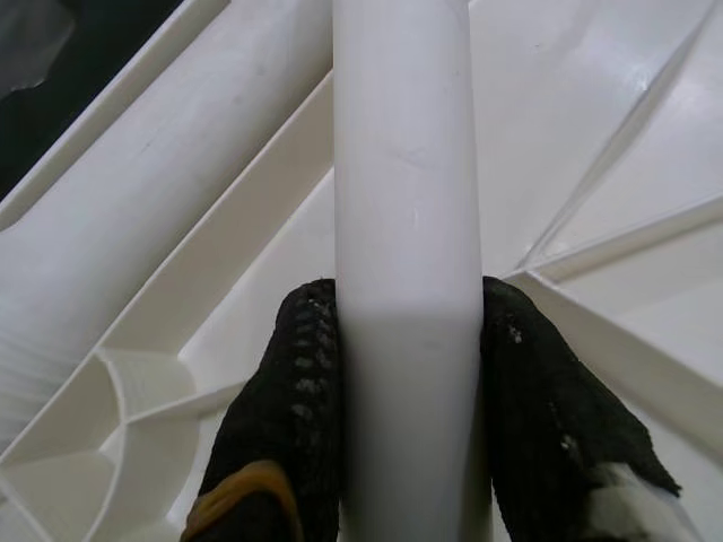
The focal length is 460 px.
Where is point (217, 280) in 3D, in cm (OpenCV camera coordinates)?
(-4.2, 0.4, 13.4)

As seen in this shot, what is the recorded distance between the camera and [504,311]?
0.08 meters

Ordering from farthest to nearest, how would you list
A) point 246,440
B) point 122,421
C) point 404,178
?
point 122,421, point 404,178, point 246,440

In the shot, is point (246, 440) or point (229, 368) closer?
point (246, 440)

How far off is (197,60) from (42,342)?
3.23 inches

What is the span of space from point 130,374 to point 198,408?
0.02m

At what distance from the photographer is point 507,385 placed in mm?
69

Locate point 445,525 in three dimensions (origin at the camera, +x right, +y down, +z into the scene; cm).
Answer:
(1.3, 4.0, 7.0)

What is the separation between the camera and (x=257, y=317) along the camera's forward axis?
5.32 inches

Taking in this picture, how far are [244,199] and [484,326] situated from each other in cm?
7.7

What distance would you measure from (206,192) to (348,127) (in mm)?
54

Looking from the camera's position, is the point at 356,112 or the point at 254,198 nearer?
the point at 356,112

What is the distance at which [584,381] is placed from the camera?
6.2 centimetres

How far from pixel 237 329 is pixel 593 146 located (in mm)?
111

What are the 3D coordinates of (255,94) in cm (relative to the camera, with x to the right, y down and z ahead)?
(-2.8, -4.6, 12.2)

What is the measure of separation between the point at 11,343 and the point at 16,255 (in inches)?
0.85

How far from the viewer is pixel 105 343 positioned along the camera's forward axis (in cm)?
11.9

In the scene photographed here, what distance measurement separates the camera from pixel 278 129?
0.425 feet

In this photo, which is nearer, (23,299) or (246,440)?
(246,440)

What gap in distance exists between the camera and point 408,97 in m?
0.09

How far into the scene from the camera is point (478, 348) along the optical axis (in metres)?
0.08

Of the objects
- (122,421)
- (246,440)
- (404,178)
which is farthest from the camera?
(122,421)

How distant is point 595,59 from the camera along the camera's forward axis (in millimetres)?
126
